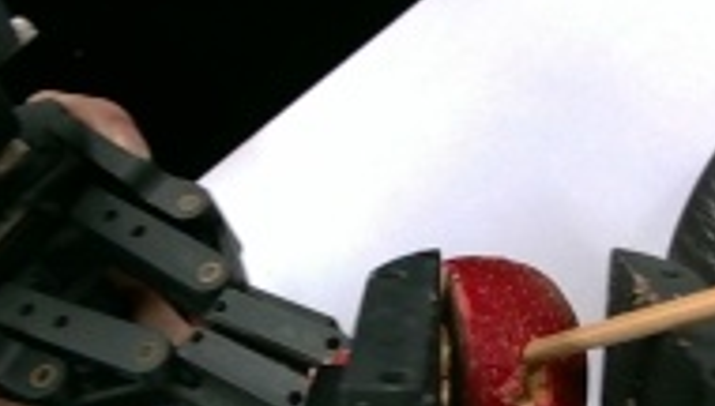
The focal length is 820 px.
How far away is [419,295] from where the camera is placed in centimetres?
9.3

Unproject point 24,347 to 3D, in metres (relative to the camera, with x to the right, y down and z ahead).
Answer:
(-0.071, 0.032, 0.185)

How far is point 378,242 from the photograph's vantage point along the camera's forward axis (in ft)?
1.171

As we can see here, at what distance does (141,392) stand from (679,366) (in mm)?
130

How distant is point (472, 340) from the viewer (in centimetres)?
9.5

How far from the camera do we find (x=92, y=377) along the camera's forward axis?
18.2 cm

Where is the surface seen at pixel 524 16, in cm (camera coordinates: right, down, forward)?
(8.5, -9.3, 41.2)

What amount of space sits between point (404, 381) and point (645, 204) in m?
0.207

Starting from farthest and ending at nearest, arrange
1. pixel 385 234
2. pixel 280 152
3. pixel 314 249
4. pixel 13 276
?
1. pixel 280 152
2. pixel 314 249
3. pixel 385 234
4. pixel 13 276

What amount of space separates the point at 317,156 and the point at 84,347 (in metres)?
0.290

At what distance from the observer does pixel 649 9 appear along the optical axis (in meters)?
0.341

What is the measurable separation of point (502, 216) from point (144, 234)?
0.157m

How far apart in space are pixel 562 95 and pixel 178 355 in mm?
221

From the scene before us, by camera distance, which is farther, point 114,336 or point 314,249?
point 314,249

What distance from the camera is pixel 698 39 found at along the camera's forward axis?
30.3 centimetres

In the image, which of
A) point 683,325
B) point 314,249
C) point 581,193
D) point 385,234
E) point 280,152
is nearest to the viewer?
point 683,325

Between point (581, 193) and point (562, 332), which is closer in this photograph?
point (562, 332)

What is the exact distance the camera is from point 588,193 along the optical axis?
0.931ft

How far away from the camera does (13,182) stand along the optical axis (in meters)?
0.202

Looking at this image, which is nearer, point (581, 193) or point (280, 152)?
point (581, 193)

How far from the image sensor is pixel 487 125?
36.5cm

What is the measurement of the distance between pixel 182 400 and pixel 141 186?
0.177 feet

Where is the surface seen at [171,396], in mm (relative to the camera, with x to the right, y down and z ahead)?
(-38, 41, 174)
